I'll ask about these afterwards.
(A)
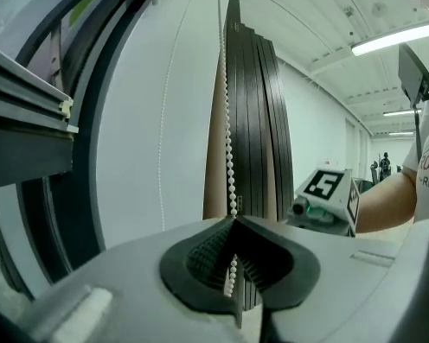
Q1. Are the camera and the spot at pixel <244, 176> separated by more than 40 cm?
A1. Yes

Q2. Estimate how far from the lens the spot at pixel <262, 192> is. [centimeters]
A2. 55.9 cm

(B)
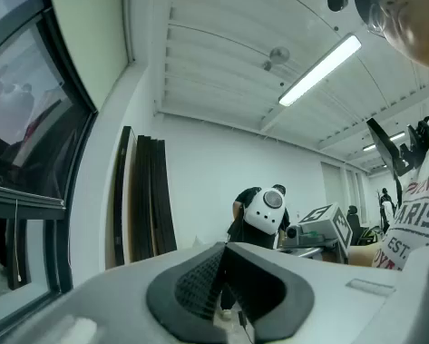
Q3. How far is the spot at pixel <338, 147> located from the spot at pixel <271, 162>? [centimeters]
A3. 241.3 cm

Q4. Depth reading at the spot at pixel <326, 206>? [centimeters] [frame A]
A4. 13.0 cm

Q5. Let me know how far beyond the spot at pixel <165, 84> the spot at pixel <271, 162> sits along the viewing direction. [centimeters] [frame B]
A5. 83.8 cm

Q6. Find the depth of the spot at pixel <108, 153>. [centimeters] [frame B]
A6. 86.2 cm

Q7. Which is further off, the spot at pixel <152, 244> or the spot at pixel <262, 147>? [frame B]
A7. The spot at pixel <262, 147>

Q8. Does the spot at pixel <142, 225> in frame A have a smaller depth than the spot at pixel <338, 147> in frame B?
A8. Yes

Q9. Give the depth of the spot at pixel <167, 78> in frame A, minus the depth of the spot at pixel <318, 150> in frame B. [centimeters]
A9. -283.5 cm

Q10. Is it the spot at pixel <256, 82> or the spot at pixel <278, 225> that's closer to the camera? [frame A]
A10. The spot at pixel <278, 225>

